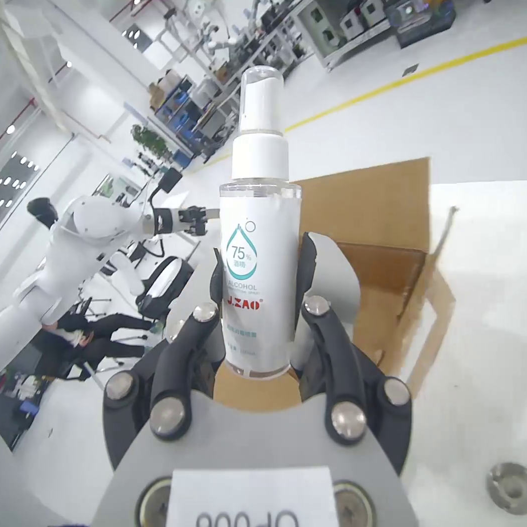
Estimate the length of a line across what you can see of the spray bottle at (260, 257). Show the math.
Actual size ≈ 15.8 cm
Opposite edges: (260, 66), (260, 378)
Size in the image = 378 - 66 = 312 px
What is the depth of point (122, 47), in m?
4.769
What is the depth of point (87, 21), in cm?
428.8
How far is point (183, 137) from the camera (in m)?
5.633
